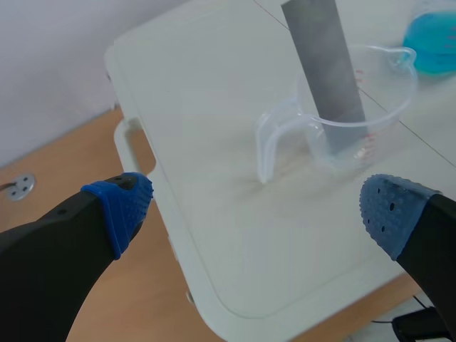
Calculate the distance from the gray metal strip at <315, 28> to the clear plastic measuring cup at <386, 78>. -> 14.7 cm
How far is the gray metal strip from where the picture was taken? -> 22.8 cm
